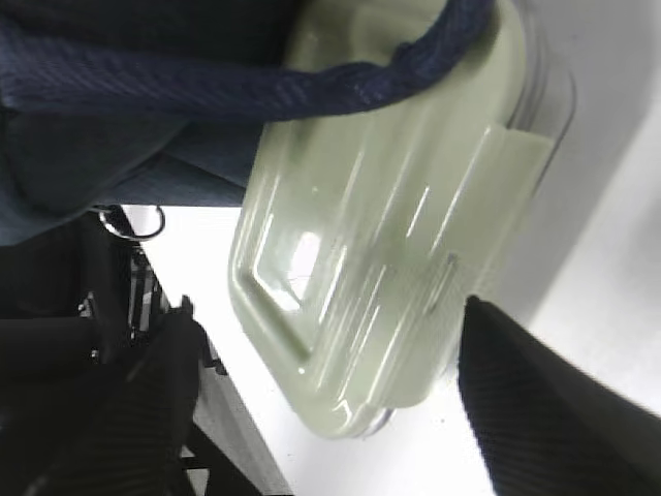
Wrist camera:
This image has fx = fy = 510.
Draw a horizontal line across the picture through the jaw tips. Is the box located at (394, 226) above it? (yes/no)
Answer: yes
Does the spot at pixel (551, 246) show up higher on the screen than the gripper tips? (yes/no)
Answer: yes
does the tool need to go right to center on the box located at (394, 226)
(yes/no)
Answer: yes
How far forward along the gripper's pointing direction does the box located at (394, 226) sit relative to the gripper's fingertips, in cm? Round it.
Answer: around 3 centimetres
